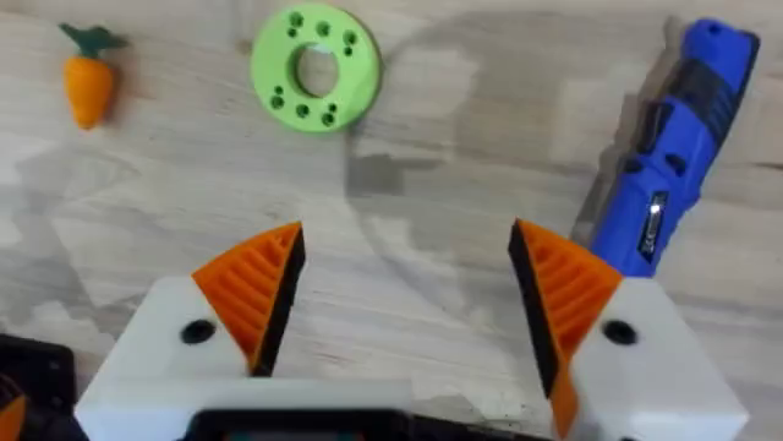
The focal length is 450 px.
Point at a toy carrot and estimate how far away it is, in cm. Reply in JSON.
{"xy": [88, 72], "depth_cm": 31.4}
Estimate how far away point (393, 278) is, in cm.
37.0
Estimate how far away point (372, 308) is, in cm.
38.0
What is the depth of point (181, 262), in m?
0.381
